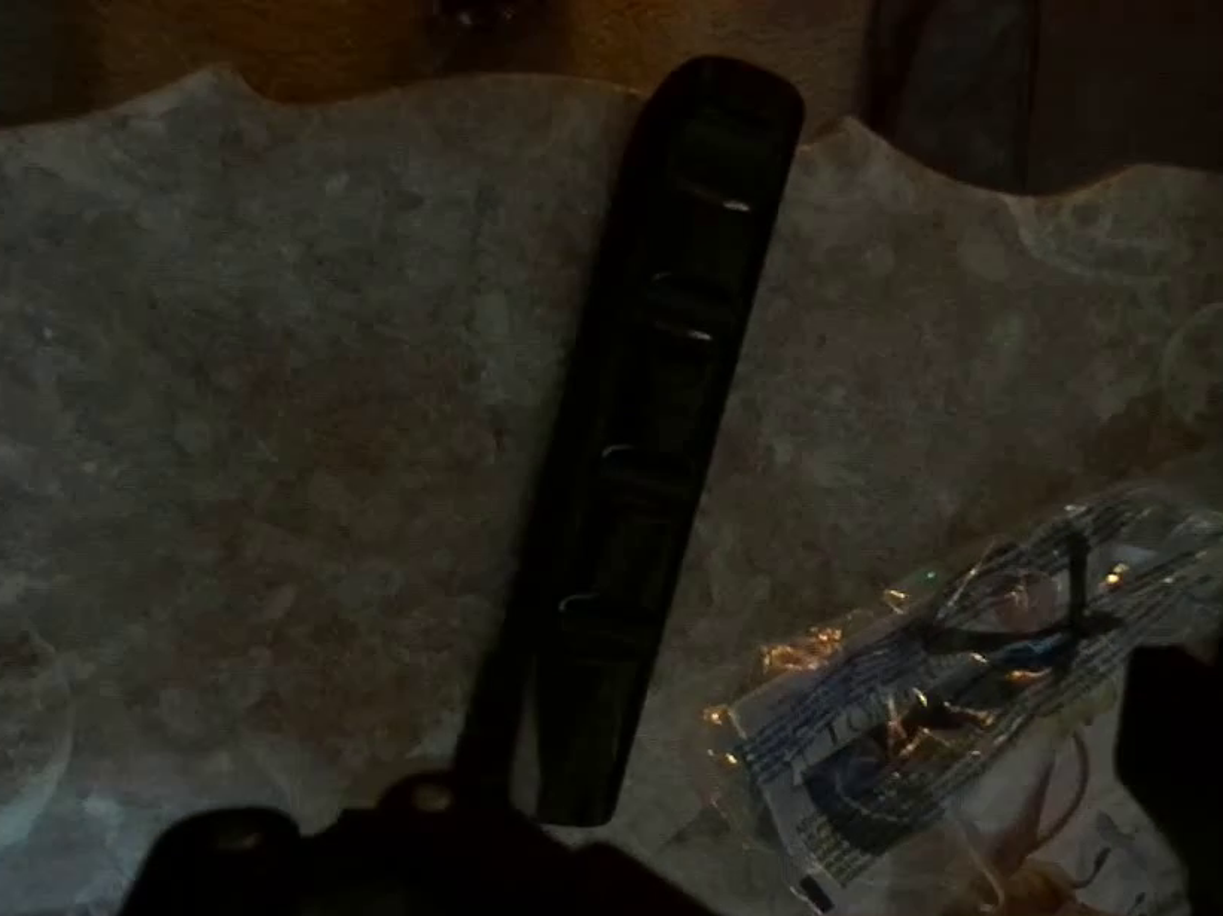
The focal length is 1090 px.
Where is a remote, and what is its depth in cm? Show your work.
Location: (653, 430)
Opposite edges: (555, 418), (710, 460)
Span in pixels = √((710 − 555)² + (460 − 418)²) = 161 px
True span ≈ 4.7 cm
Depth = focal length × true span / span in pixels = 1090 × 4.7 / 161 = 31.8 cm
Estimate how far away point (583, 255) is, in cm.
32.3
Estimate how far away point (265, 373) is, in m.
0.301
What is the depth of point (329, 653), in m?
0.322
